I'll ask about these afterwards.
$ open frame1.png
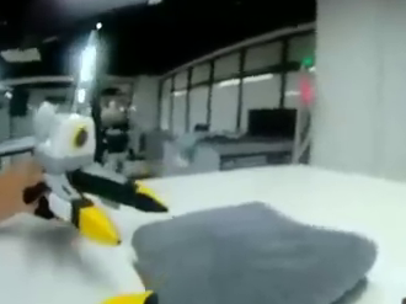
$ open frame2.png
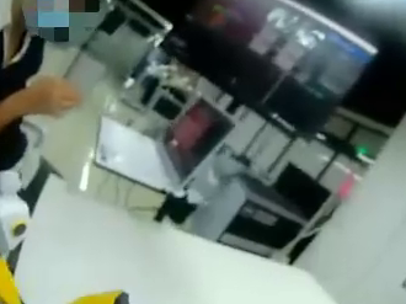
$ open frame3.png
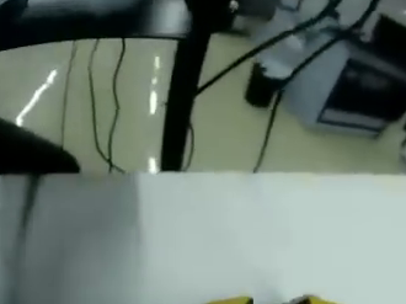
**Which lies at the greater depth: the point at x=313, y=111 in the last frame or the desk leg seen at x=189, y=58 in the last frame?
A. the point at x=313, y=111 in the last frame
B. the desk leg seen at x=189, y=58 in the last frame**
A

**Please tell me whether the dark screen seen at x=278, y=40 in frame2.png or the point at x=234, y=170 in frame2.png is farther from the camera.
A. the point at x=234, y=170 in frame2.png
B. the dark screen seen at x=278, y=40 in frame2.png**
A

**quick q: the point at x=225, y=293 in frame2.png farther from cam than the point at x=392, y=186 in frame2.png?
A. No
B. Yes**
A

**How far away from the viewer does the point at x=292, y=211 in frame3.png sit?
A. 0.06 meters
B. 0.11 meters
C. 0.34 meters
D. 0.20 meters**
D

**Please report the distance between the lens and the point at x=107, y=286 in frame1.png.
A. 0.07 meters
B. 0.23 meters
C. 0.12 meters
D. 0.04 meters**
B

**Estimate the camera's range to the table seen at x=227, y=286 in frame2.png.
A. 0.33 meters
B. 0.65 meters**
B

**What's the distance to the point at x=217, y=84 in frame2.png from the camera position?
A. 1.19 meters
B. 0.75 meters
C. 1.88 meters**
B

